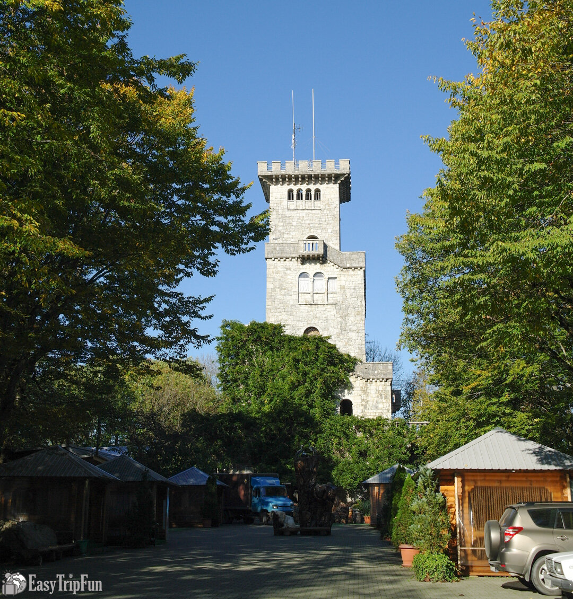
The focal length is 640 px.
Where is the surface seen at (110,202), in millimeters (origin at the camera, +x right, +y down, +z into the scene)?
(-3938, -2168, 14406)

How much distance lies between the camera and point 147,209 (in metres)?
14.2

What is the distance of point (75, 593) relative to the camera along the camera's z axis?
11.8 metres

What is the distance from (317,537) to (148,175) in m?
16.4

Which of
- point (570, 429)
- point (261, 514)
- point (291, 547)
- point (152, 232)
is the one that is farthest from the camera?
point (261, 514)

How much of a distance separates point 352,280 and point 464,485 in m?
33.4

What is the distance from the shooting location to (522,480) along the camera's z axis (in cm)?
1464

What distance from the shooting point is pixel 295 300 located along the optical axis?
156 feet

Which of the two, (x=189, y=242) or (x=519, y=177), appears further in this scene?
(x=189, y=242)

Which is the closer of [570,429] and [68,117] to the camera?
[68,117]

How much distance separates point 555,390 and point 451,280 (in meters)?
12.1

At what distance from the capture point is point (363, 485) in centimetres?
3800

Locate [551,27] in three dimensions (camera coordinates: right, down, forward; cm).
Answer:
(486, -499, 1179)

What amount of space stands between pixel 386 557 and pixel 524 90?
1296 cm

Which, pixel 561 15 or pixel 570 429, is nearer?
pixel 561 15

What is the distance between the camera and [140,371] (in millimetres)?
19609

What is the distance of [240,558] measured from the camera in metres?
17.5

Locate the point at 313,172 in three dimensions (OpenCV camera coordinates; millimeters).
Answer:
(2170, -10289, 52094)

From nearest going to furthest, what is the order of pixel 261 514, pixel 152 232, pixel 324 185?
pixel 152 232 → pixel 261 514 → pixel 324 185

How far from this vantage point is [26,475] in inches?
725

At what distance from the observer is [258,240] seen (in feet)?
59.4

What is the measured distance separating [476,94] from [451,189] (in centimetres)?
212

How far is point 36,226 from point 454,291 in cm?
1199
